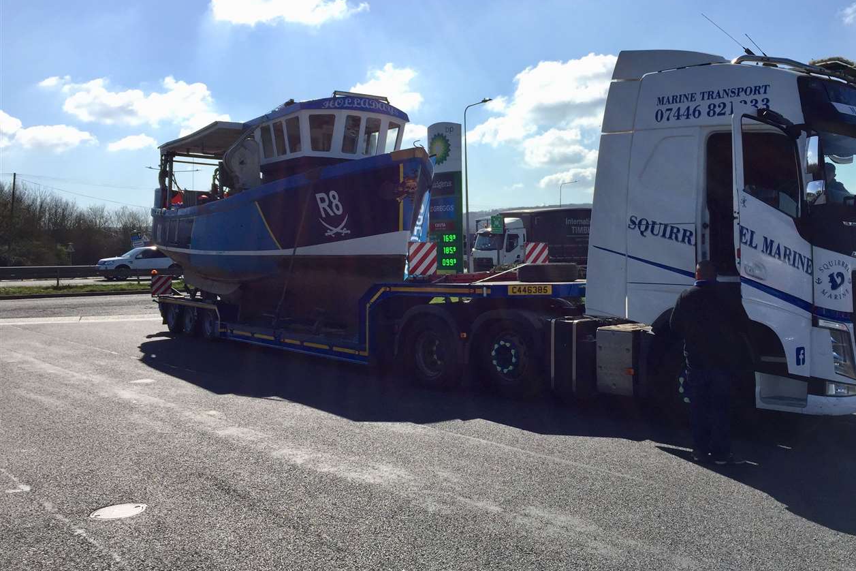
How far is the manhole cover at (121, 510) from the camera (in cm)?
488.7
